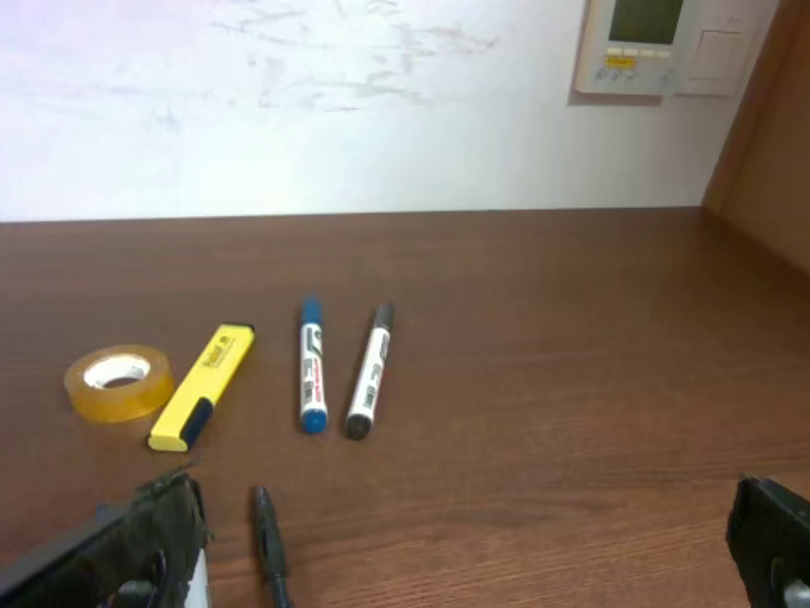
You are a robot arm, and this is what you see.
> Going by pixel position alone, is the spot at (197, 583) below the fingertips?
Yes
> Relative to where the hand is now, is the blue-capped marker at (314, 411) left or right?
Left
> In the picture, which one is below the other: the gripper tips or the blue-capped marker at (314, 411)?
The gripper tips
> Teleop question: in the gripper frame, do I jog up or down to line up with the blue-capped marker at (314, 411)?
Down
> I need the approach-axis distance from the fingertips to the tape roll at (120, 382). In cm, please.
22.3 cm
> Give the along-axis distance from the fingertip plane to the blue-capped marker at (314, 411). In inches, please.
7.9 in
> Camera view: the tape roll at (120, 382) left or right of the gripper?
Left
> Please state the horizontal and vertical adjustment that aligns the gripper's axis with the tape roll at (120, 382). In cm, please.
Left: 22.6 cm, down: 12.1 cm
